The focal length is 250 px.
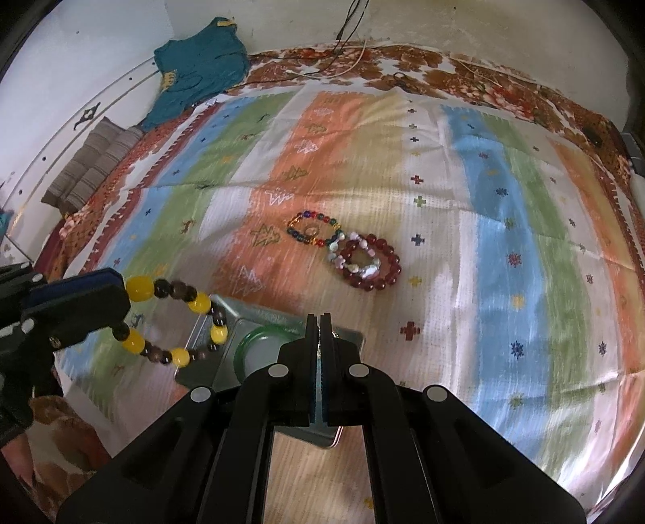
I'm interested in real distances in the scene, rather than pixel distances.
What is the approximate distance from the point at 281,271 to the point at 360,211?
0.127m

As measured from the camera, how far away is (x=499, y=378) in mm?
188

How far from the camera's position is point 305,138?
414 millimetres

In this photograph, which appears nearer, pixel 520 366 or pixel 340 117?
pixel 520 366

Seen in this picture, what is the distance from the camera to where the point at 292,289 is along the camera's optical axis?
273mm

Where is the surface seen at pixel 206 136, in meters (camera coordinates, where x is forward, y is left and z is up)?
(0.483, 0.272, 0.300)

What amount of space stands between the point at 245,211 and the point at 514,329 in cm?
38.2

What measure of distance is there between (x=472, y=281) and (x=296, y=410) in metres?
0.258

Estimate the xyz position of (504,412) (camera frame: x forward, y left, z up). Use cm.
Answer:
(16.7, -18.5, -15.1)

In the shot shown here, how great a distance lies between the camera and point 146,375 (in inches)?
8.61

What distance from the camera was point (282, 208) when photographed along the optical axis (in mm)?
332

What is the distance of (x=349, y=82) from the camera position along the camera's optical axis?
54.9cm

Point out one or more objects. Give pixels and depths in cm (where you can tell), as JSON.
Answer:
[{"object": "shallow grey metal tray", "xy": [230, 311]}, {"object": "dark red bead bracelet", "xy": [372, 264]}, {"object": "green glass bangle", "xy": [252, 336]}, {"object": "multicoloured bead bracelet", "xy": [315, 231]}, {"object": "striped woven cloth", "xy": [500, 225], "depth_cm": 27.4}]

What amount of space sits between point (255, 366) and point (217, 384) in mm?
47

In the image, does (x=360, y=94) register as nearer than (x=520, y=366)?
No

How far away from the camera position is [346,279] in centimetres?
27.2

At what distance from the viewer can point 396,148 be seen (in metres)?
0.373

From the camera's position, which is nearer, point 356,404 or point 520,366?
point 356,404
